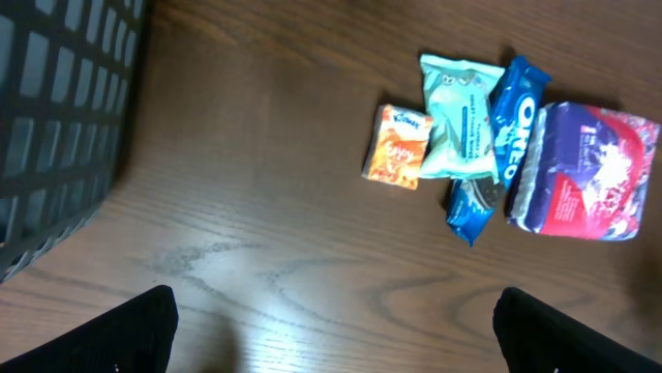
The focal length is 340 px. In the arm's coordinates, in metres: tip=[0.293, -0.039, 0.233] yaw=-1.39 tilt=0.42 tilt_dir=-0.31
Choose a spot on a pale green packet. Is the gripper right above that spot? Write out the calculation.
Pale green packet: pixel (460, 82)
Going straight down, the gripper lands at: (282, 199)
Offset right in the picture ≈ 0.165 m
Offset up in the picture ≈ 0.114 m
Picture right, in the arm's axes = (cos(yaw), sin(yaw)) = (cos(-1.39), sin(-1.39)) = (0.180, -0.984)
Picture up, in the arm's axes = (-sin(yaw), cos(yaw)) = (0.984, 0.180)
Move = offset right × picture right + offset up × picture up = 0.165 × (0.180, -0.984) + 0.114 × (0.984, 0.180) = (0.142, -0.142) m
New position = tip + move = (0.293, -0.039) + (0.142, -0.142) = (0.435, -0.181) m
Distance to move = √(0.142² + (-0.142)²) = 0.201 m
Lined up (within 0.02 m)? 0.201 ≥ 0.02, so no
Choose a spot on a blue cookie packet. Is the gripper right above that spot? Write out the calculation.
Blue cookie packet: pixel (477, 195)
Going straight down, the gripper lands at: (282, 199)
Offset right in the picture ≈ 0.193 m
Offset up in the picture ≈ 0.006 m
Picture right, in the arm's axes = (cos(yaw), sin(yaw)) = (cos(-1.39), sin(-1.39)) = (0.180, -0.984)
Picture up, in the arm's axes = (-sin(yaw), cos(yaw)) = (0.984, 0.180)
Move = offset right × picture right + offset up × picture up = 0.193 × (0.180, -0.984) + 0.006 × (0.984, 0.180) = (0.041, -0.189) m
New position = tip + move = (0.293, -0.039) + (0.041, -0.189) = (0.334, -0.228) m
Distance to move = √(0.041² + (-0.189)²) = 0.193 m
Lined up (within 0.02 m)? 0.193 ≥ 0.02, so no
